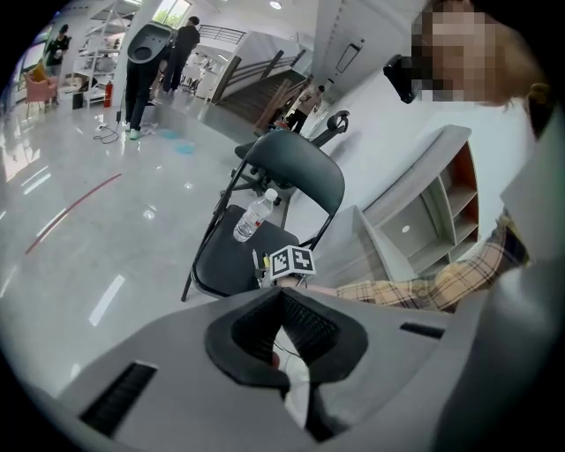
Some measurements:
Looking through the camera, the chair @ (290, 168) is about 48.0cm away.
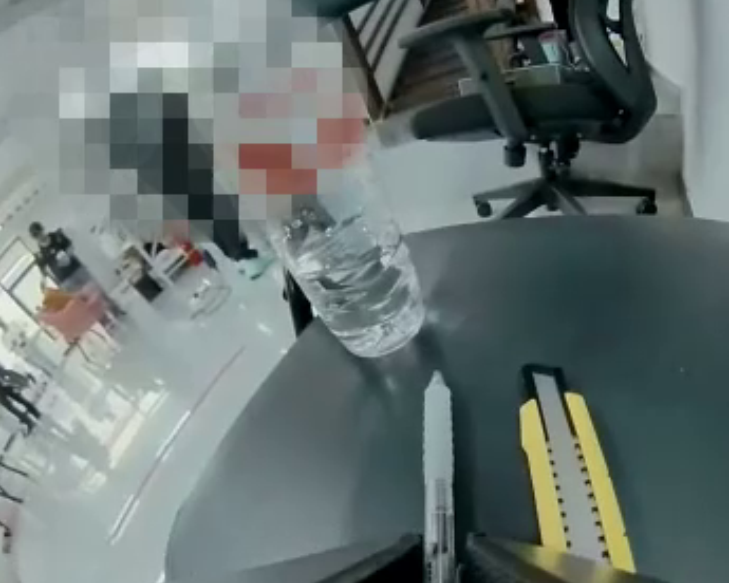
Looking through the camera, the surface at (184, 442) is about 112.2cm away.
